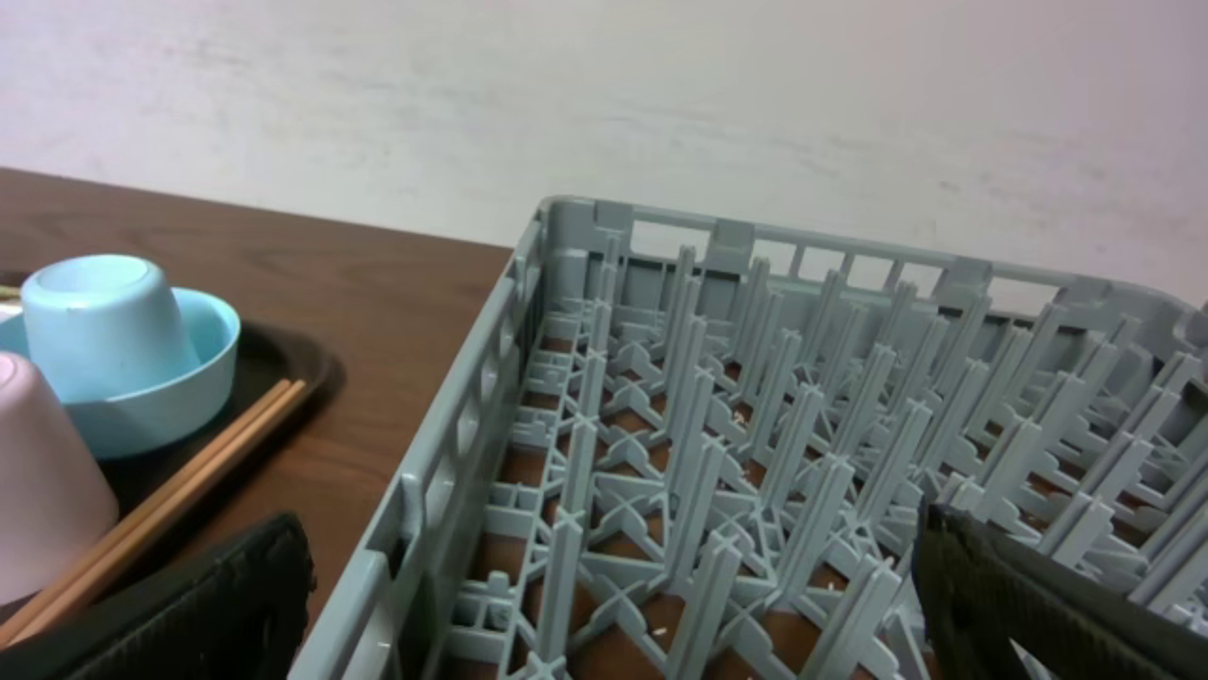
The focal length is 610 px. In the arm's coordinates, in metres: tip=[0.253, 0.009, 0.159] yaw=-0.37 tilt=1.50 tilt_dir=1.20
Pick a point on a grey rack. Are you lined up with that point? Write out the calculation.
Grey rack: pixel (757, 435)
Where the gripper would land, going straight down: below the image
Error right in the image: about 0.110 m
Error up in the image: about 0.236 m
Image right, in the arm's axes = (cos(yaw), sin(yaw)) = (cos(-0.37), sin(-0.37)) = (0.932, -0.362)
Image up, in the arm's axes = (-sin(yaw), cos(yaw)) = (0.362, 0.932)
Move = error right * image right + error up * image up = 0.110 * (0.932, -0.362) + 0.236 * (0.362, 0.932) = (0.188, 0.180) m
Target = tip + move = (0.253, 0.009) + (0.188, 0.180) = (0.441, 0.189) m
Length of the move = sqrt(0.188^2 + 0.180^2) = 0.260 m
Lined up (within 0.02 m)? 0.260 >= 0.02, so no
